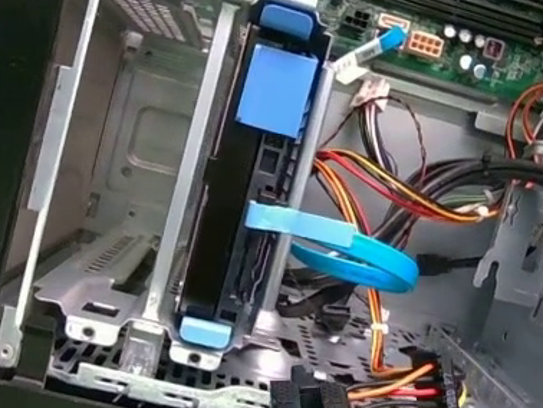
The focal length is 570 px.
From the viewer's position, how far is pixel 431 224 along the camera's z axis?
34.9 cm

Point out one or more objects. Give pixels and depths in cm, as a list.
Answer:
- disk (249, 193): 18.9 cm

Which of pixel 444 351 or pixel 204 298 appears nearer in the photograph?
pixel 204 298

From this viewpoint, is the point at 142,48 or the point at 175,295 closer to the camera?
the point at 175,295

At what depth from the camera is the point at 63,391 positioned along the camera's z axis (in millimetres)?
179

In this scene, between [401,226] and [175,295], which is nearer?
[175,295]

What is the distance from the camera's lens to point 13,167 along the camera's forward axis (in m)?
0.165

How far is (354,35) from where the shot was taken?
31.8 centimetres

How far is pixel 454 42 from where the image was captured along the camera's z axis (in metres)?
0.320

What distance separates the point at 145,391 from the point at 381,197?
198 millimetres

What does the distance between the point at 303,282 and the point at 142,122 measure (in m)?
0.135

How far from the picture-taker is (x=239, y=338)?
0.196 metres

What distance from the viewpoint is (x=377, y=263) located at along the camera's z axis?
0.589 feet

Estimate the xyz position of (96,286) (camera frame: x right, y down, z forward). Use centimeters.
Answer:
(-6.7, 3.2, 21.9)

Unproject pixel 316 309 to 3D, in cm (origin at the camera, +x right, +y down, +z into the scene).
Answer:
(2.2, 5.2, 28.3)

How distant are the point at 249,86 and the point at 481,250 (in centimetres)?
22.7

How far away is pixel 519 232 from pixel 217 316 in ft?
0.591

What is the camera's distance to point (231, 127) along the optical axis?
0.610ft
